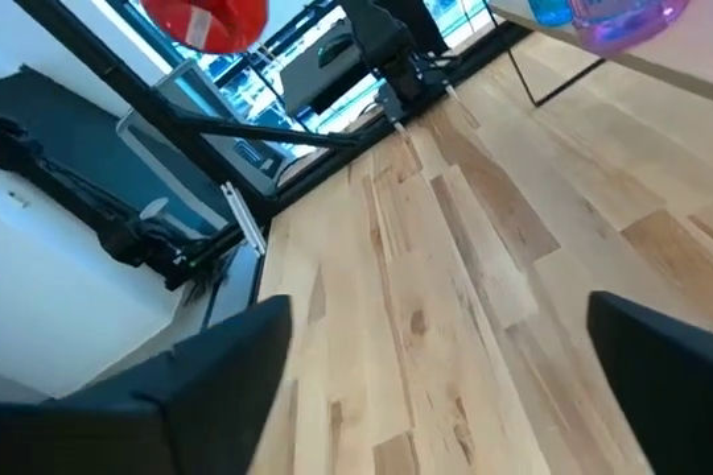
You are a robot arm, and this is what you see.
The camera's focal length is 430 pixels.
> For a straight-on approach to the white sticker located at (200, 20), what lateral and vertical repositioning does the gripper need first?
left by 4.8 inches and up by 3.4 inches
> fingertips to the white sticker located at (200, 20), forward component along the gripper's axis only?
around 6.6 inches
